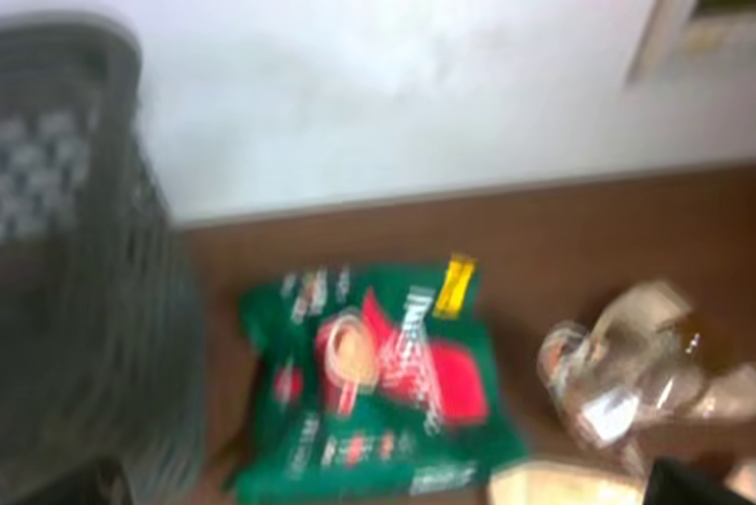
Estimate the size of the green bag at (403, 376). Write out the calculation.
Physical size ≈ 20.7 cm
Opposite edges: (256, 393), (494, 367)
Apparent size = √((494 − 256)² + (393 − 367)²) = 239 px
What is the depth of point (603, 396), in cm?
41.2
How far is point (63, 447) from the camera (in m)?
0.25
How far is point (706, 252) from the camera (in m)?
0.55
